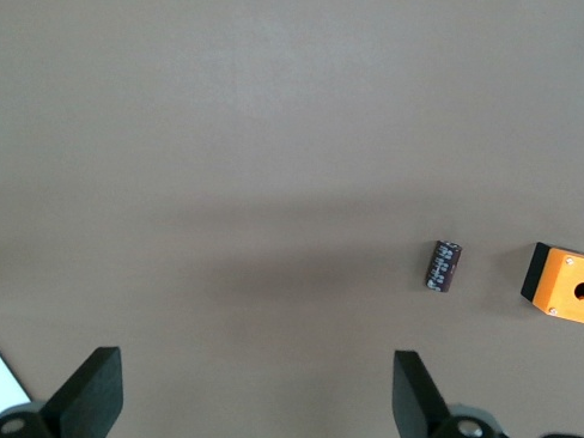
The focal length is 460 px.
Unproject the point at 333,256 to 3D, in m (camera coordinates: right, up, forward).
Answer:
(0.054, -0.049, 0.613)

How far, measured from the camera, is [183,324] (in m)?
0.63

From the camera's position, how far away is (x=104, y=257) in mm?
612

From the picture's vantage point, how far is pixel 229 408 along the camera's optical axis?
2.159 feet

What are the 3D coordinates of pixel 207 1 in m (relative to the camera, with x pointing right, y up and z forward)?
(-0.102, 0.263, 0.545)

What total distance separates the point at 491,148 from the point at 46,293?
614mm

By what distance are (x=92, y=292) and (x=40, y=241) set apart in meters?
0.10

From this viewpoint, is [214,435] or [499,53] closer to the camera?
[499,53]

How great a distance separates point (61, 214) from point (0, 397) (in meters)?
0.25

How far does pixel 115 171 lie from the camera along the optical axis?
23.15 inches

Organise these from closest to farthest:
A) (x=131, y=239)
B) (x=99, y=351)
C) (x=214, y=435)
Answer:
(x=99, y=351)
(x=131, y=239)
(x=214, y=435)

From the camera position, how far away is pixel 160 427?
0.66m

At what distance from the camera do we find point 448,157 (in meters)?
0.59

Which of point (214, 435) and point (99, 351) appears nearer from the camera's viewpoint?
point (99, 351)

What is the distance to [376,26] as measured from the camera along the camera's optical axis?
1.812ft

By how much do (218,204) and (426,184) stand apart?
0.27m

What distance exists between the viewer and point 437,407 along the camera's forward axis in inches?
4.56

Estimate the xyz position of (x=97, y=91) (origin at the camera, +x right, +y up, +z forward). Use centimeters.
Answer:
(-24.2, 15.9, 56.7)

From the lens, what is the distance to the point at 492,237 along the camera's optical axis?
60.9cm

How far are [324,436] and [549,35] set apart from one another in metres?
0.61

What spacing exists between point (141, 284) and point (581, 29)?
64.5 cm

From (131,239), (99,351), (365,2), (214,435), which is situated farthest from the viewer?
(214,435)
